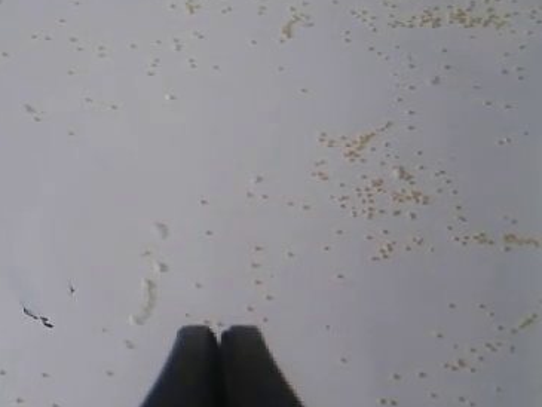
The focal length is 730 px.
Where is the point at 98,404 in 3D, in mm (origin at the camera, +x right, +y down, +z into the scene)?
(-67, 78, 282)

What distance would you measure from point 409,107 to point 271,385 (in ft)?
0.812

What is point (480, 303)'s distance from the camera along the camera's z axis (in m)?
0.306

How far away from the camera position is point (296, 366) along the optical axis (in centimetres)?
29.3

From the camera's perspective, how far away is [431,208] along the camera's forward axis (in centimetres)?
31.6

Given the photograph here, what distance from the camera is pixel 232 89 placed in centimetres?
32.3

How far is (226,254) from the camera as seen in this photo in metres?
0.303

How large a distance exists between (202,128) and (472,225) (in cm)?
12.1

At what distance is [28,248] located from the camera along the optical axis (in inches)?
11.65

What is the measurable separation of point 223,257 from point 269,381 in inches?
8.08

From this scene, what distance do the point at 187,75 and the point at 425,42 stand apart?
0.108 m

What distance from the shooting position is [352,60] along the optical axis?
331 millimetres

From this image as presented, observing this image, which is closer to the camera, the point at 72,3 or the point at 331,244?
the point at 331,244

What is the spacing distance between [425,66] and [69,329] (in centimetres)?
19.2

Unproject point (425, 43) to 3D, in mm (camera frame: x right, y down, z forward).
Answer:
(69, -72, 336)

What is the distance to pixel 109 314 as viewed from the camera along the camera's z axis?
0.957ft

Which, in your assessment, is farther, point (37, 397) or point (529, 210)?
point (529, 210)

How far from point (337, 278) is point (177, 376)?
0.211 metres

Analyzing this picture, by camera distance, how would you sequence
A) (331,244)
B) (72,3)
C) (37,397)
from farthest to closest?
(72,3), (331,244), (37,397)

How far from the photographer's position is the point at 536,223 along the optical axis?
0.317m

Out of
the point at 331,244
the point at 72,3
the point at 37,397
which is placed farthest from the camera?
the point at 72,3

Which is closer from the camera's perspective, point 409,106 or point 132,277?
point 132,277

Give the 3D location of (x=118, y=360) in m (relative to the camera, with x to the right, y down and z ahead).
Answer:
(-0.061, 0.062, 0.287)
